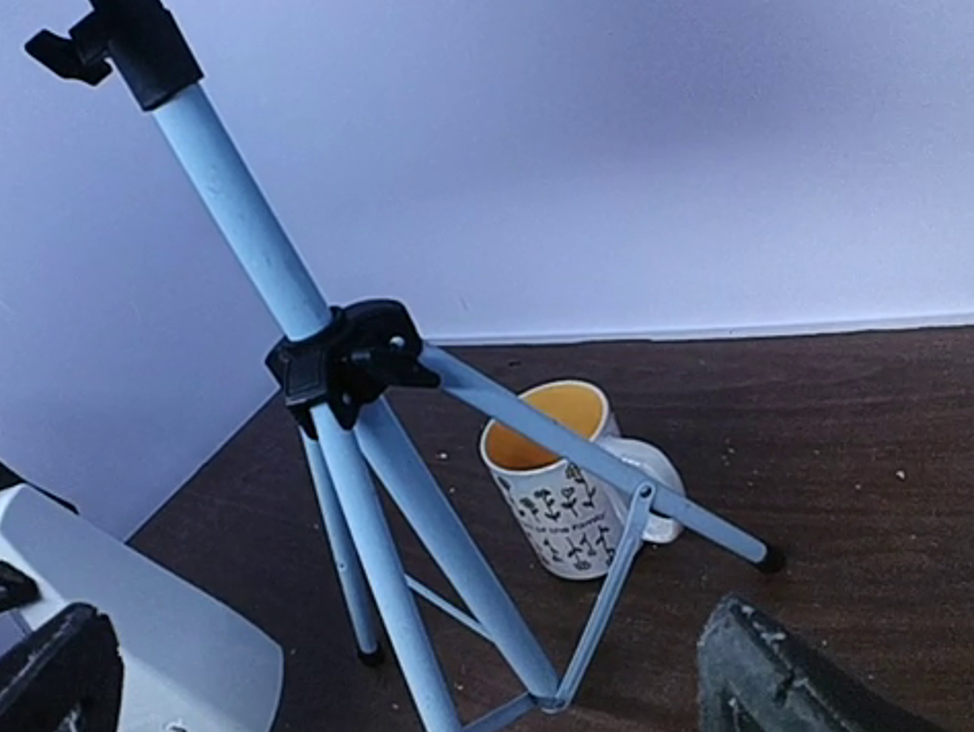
Quick one: is the mug at <570, 513> farther from the lens than the stand at <335, 362>, or closer?
=> farther
If only the mug at <570, 513> can move, must it move right to line up with the gripper?
=> No
If the stand at <335, 362> were picked up and set down at the mug at <570, 513>, which way would it have moved across the image: left or right?
=> right
